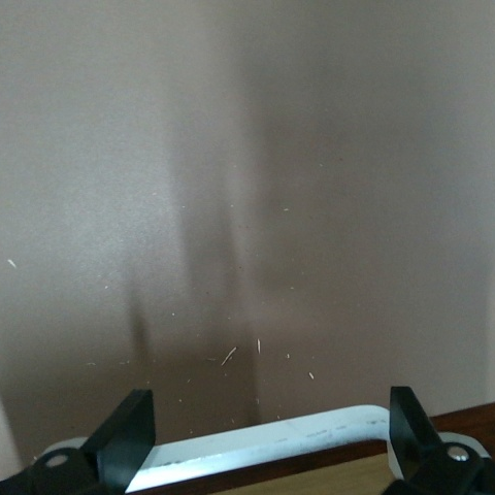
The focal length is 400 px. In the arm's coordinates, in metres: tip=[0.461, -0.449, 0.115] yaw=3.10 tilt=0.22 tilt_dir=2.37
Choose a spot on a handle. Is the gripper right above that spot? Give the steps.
Handle: at (272, 441)
Going straight down, the gripper lands at: (272, 403)
Gap right in the image ~ -0.002 m
Gap up in the image ~ -0.005 m
Image right, in the arm's axes = (cos(yaw), sin(yaw)) = (cos(3.10), sin(3.10)) = (-0.999, 0.042)
Image up, in the arm's axes = (-sin(yaw), cos(yaw)) = (-0.042, -0.999)
Move = gap right * image right + gap up * image up = -0.002 * (-0.999, 0.042) + (-0.005) * (-0.042, -0.999) = (0.002, 0.005) m
New position = tip + move = (0.461, -0.449) + (0.002, 0.005) = (0.463, -0.444) m
Distance to move = sqrt(0.002**2 + 0.005**2) = 0.005 m
Lined up (within 0.02 m)? 0.005 < 0.02, so yes
